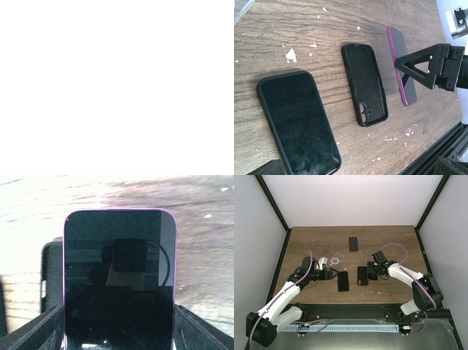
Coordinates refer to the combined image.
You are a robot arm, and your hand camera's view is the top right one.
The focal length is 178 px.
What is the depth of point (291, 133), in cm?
22.2
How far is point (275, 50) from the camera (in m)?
0.234
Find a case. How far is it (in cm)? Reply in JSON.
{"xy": [364, 83], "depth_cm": 32.8}
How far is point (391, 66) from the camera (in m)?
0.404
